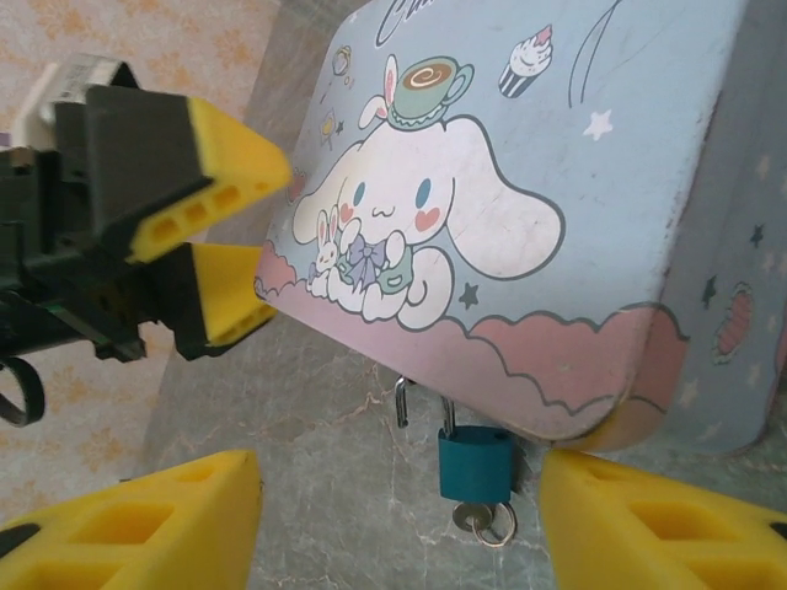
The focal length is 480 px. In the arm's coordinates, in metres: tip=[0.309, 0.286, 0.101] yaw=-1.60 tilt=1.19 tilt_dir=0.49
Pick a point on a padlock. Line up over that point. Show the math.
Padlock: at (476, 464)
Where the gripper would land: (433, 475)
Offset right in the picture: about -0.036 m (as if seen from straight overhead; perspective puts the point's pixel right of the landing spot)
Offset up in the picture: about 0.011 m
Picture right, in the arm's axes = (cos(yaw), sin(yaw)) = (cos(-1.60), sin(-1.60)) = (-0.029, -1.000)
Picture up, in the arm's axes = (-sin(yaw), cos(yaw)) = (1.000, -0.029)
Move = offset right * picture right + offset up * picture up = -0.036 * (-0.029, -1.000) + 0.011 * (1.000, -0.029) = (0.012, 0.036) m
Goal = tip + move = (0.309, 0.286) + (0.012, 0.036) = (0.321, 0.322) m
Length of the move = sqrt(0.012^2 + 0.036^2) = 0.038 m
Lined up before moving (within 0.02 m)? 0.038 >= 0.02, so no
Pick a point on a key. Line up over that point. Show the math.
Key: at (481, 518)
Where the gripper would land: (433, 475)
Offset right in the picture: about -0.056 m (as if seen from straight overhead; perspective puts the point's pixel right of the landing spot)
Offset up in the picture: about -0.004 m
Picture right, in the arm's axes = (cos(yaw), sin(yaw)) = (cos(-1.60), sin(-1.60)) = (-0.029, -1.000)
Picture up, in the arm's axes = (-sin(yaw), cos(yaw)) = (1.000, -0.029)
Move = offset right * picture right + offset up * picture up = -0.056 * (-0.029, -1.000) + (-0.004) * (1.000, -0.029) = (-0.002, 0.056) m
Goal = tip + move = (0.309, 0.286) + (-0.002, 0.056) = (0.307, 0.342) m
Length of the move = sqrt((-0.002)^2 + 0.056^2) = 0.056 m
Lined up before moving (within 0.02 m)? 0.056 >= 0.02, so no
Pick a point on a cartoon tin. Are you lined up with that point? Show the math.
Cartoon tin: at (517, 184)
Where the gripper would land: (433, 475)
Offset right in the picture: about 0.031 m
Offset up in the picture: about 0.054 m
Picture right, in the arm's axes = (cos(yaw), sin(yaw)) = (cos(-1.60), sin(-1.60)) = (-0.029, -1.000)
Picture up, in the arm's axes = (-sin(yaw), cos(yaw)) = (1.000, -0.029)
Move = offset right * picture right + offset up * picture up = 0.031 * (-0.029, -1.000) + 0.054 * (1.000, -0.029) = (0.053, -0.033) m
Goal = tip + move = (0.309, 0.286) + (0.053, -0.033) = (0.362, 0.253) m
Length of the move = sqrt(0.053^2 + (-0.033)^2) = 0.062 m
Lined up (within 0.02 m)? 0.062 >= 0.02, so no
